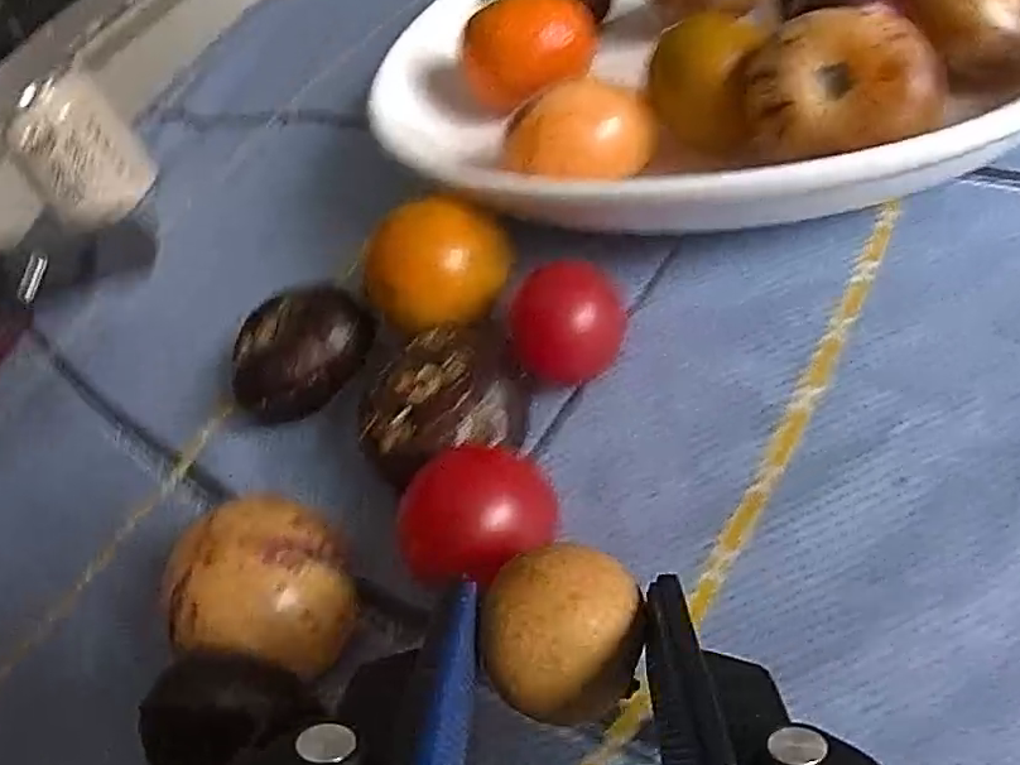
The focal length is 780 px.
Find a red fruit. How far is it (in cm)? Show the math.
Pixel: (477, 514)
Opposite edges: (398, 519), (558, 507)
Size in the image = sqrt((558 - 398)**2 + (519 - 507)**2) = 160 px
Actual size ~ 3.1 cm
Distance = focal length * actual size / size in the image = 780 * 3.1 / 160 = 15.1 cm
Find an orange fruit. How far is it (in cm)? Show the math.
Pixel: (432, 261)
Opposite edges: (397, 328), (473, 206)
Size in the image = sqrt((473 - 397)**2 + (328 - 206)**2) = 144 px
Actual size ~ 3.6 cm
Distance = focal length * actual size / size in the image = 780 * 3.6 / 144 = 19.5 cm
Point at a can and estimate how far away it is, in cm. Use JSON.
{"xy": [80, 148], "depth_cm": 33.2}
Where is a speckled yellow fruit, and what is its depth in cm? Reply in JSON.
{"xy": [258, 582], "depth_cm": 14.1}
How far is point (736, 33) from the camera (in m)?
0.184
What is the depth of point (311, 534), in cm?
15.3
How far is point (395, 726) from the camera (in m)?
0.085
